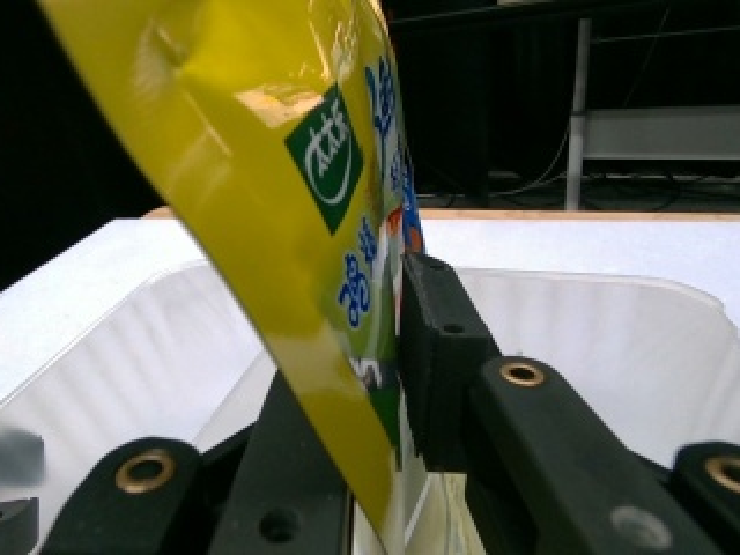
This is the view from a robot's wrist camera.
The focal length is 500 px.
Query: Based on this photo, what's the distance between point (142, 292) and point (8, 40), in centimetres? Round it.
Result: 113
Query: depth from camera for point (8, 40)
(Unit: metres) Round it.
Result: 1.01
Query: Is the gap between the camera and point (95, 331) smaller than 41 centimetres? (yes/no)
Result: Yes.
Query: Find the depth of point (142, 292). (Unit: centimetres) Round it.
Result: 23
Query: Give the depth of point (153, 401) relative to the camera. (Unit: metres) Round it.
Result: 0.23
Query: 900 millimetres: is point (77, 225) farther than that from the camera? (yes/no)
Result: Yes.
